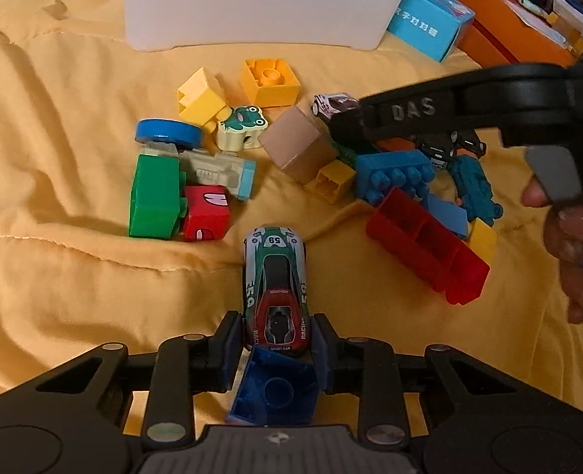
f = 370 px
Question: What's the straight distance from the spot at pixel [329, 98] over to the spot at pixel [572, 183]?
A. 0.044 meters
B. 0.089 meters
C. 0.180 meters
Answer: C

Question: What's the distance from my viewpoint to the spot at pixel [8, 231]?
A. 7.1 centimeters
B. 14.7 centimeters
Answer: B

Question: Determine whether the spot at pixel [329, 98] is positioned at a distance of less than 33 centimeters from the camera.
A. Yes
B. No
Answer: A

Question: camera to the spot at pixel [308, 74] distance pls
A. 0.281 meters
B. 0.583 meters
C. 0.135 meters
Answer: A

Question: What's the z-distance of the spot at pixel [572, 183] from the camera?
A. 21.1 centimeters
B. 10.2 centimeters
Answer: B

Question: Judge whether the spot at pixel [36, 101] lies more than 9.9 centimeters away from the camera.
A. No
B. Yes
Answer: B

